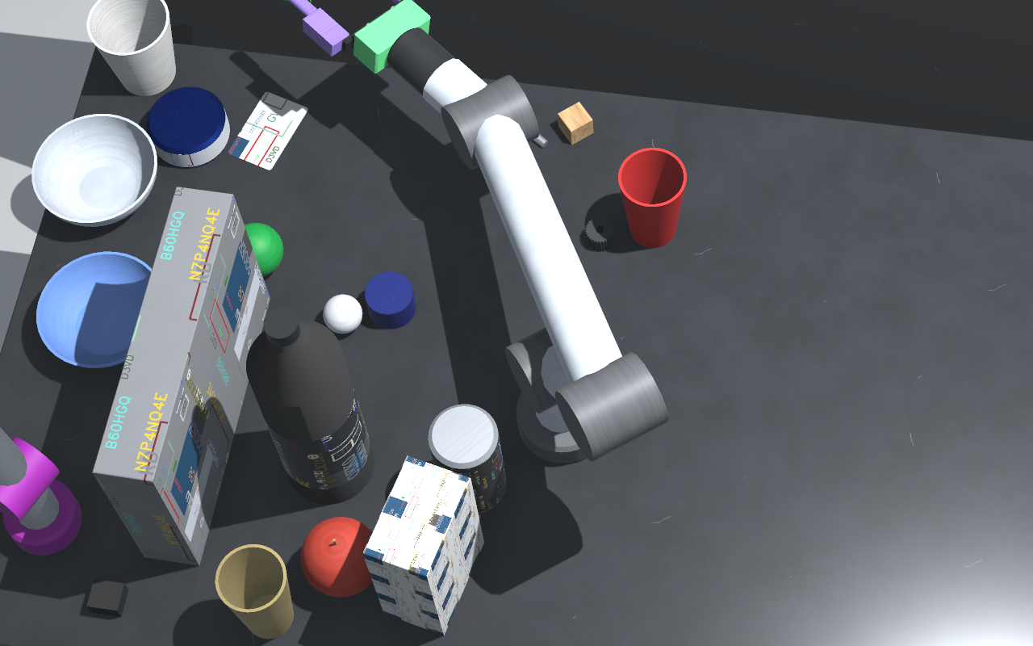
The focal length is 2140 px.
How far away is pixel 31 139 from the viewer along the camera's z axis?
3169 mm

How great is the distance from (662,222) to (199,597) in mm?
590

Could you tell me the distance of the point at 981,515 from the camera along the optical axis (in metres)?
2.062

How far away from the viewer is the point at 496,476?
6.705 feet

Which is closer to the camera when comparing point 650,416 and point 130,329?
point 650,416

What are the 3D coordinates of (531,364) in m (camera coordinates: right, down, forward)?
(0.014, 0.038, 1.973)

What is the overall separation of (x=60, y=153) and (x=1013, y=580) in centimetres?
107.7

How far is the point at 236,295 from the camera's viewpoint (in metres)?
2.083

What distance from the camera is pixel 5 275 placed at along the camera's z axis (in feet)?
10.063

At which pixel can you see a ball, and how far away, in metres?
(342, 314), 2.160 metres

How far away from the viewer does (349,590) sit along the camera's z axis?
202.4 cm

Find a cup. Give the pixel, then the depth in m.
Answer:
(131,35), 2.338 m

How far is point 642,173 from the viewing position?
217.7cm

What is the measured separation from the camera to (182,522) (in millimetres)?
2009

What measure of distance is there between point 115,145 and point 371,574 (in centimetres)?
61.8

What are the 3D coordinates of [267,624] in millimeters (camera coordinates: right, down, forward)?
(-233, 282, 2001)

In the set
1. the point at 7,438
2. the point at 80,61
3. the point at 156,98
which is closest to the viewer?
the point at 7,438

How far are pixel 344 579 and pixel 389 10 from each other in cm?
58.5

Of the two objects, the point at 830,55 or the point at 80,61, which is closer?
the point at 830,55
